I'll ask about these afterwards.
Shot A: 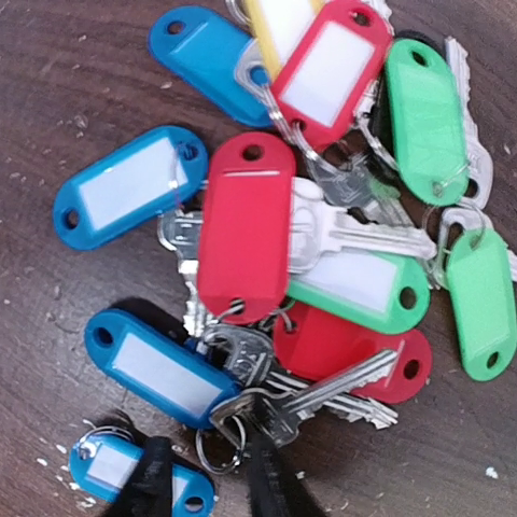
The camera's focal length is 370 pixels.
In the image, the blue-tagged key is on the left.
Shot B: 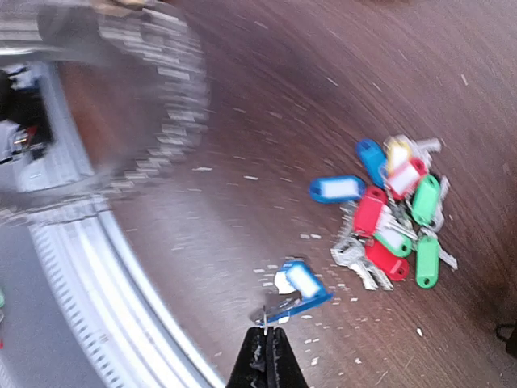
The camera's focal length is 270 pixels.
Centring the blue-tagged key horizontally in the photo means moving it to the left.
